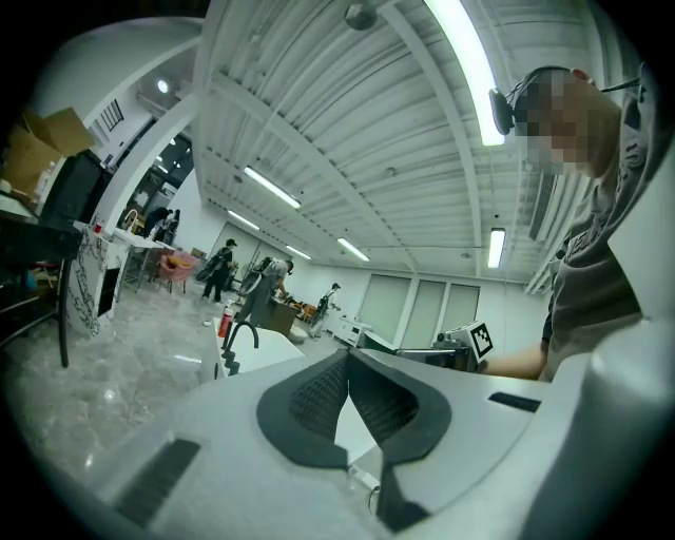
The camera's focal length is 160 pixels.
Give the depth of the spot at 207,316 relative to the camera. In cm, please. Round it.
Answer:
235 cm
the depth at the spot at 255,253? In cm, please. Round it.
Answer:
584 cm
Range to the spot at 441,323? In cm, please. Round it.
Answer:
357 cm
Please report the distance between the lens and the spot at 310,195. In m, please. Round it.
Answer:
3.09 m
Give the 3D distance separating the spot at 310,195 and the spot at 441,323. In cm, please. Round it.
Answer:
433 cm
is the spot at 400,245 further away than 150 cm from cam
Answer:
Yes
